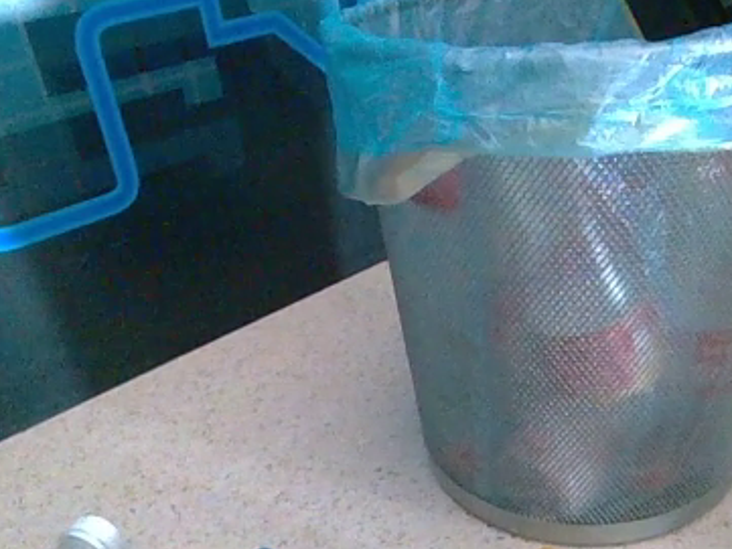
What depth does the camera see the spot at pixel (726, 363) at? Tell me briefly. Seen from the camera, the spot at pixel (726, 363) lies at a depth of 38.5 cm.
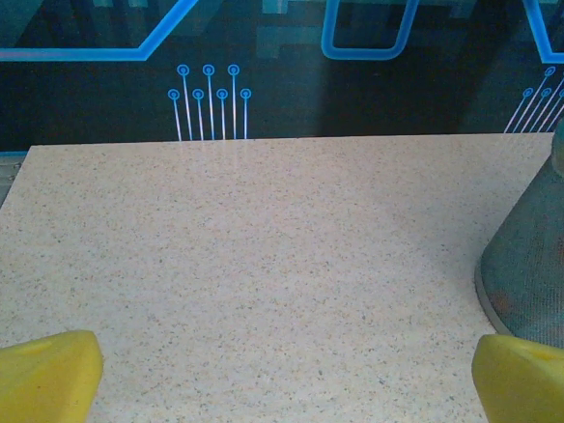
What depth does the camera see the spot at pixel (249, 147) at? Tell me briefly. Seen from the camera, the spot at pixel (249, 147) lies at a depth of 63.7 cm.
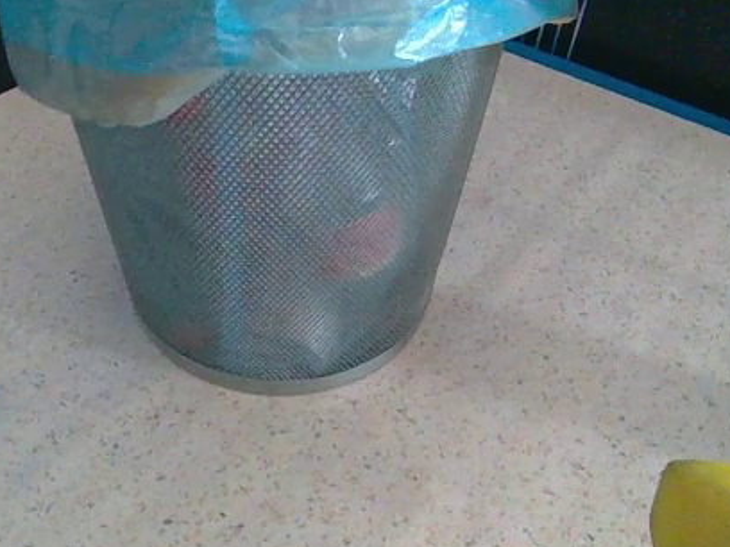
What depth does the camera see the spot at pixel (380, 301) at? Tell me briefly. Seen from the camera, the spot at pixel (380, 301) lies at a depth of 39.2 cm.
